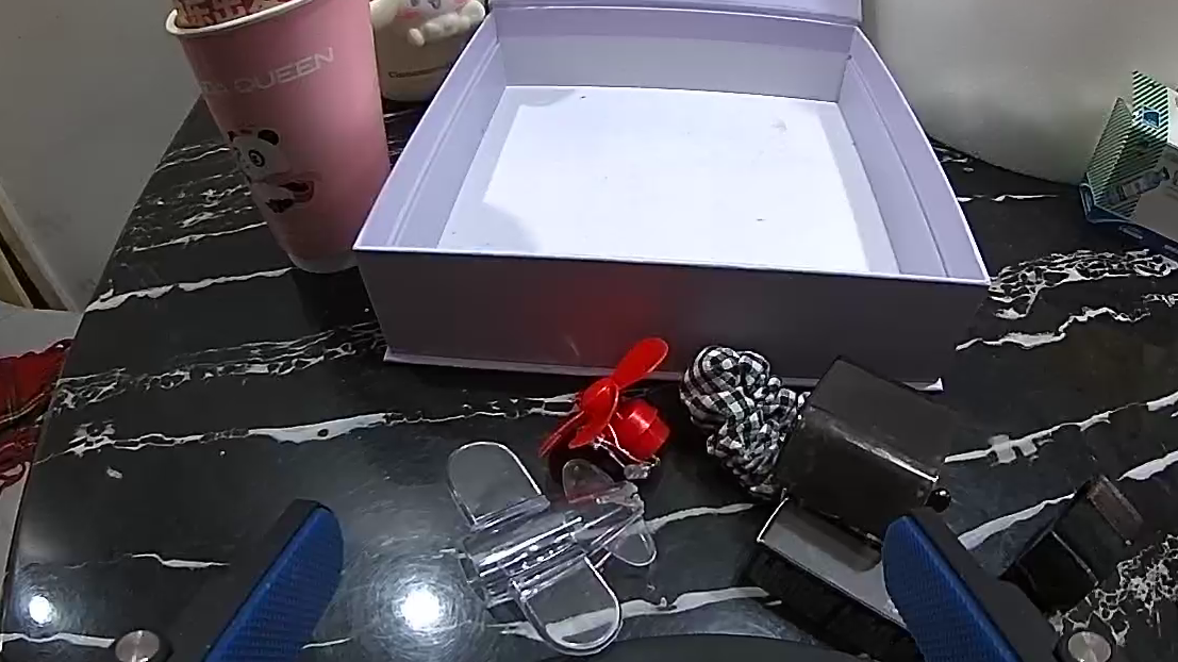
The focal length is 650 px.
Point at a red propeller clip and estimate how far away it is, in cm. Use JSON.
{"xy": [623, 426], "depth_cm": 20.7}
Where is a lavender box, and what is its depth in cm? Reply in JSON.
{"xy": [670, 137], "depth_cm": 34.9}
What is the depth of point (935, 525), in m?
0.097
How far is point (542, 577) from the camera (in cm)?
17.4
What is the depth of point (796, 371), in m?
0.236
